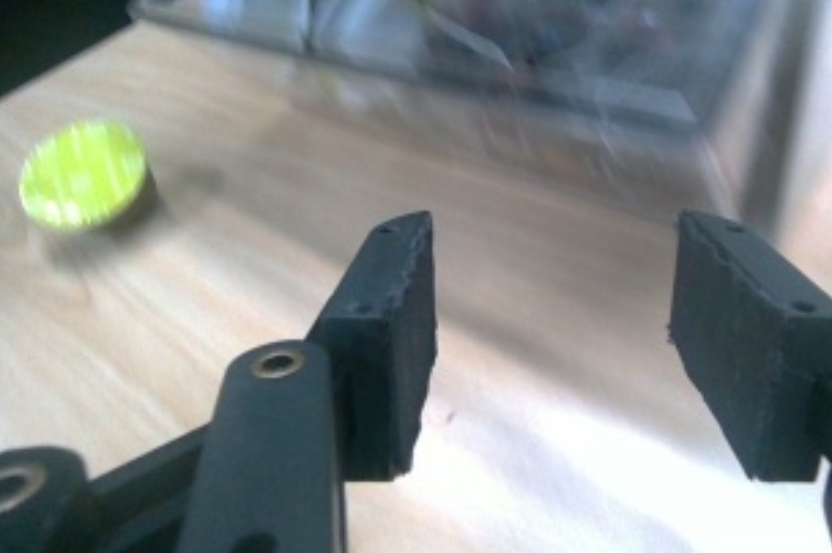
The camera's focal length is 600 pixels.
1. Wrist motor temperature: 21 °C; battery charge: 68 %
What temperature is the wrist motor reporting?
21 °C
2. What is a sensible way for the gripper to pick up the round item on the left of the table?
Centre the open jaws over it, lower them and close gently on its sides.
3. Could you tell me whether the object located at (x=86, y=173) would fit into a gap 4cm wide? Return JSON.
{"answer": false}
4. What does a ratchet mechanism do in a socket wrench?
It lets the handle swing back freely while driving the fastener in only one direction.
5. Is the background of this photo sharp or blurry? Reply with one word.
Blurry
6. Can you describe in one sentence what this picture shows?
A dark two-jawed gripper is held open above a light wood-grain surface, with a round yellow-green object to the left and a blurry, see-through box-like object at the back.
